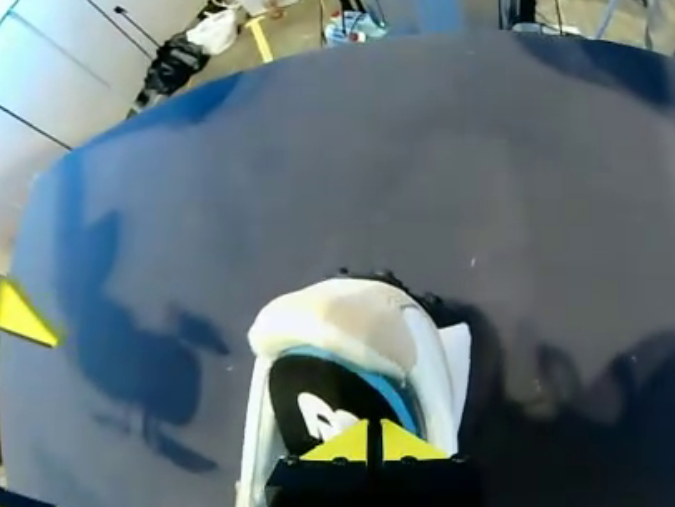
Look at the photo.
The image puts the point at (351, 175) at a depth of 252 millimeters.
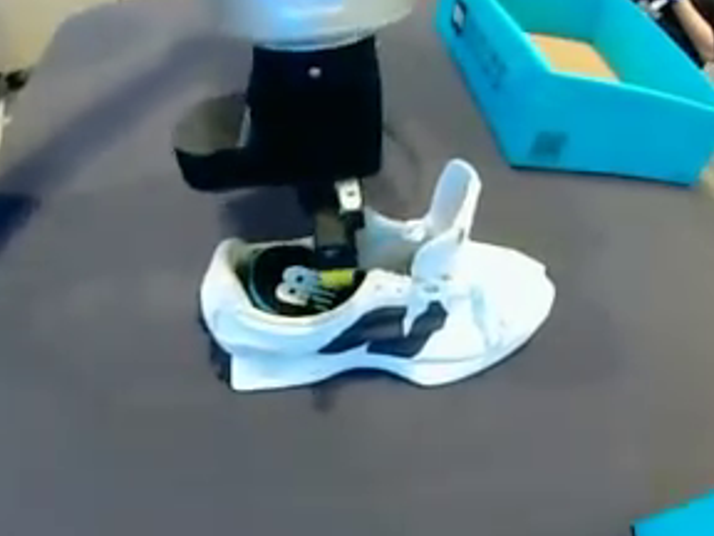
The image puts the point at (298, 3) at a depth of 198 millimeters.
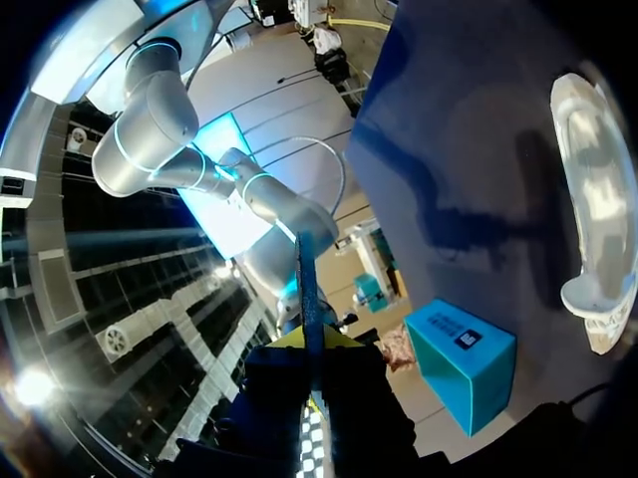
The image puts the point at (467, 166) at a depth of 275 millimeters.
